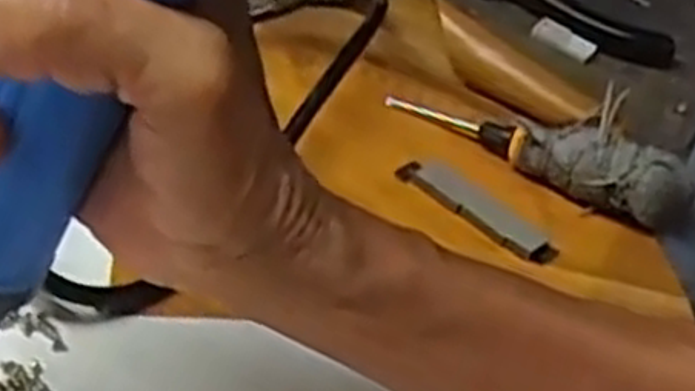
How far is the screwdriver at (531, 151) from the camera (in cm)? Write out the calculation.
Edges: (390, 96), (661, 234)
Real size across the line of sight: about 11.6 cm
Size in the image = sqrt((661 - 390)^2 + (234 - 96)^2) = 304 px
Focal length: about 1110 px
Depth = focal length * real size / size in the image = 1110 * 11.6 / 304 = 42.4 cm
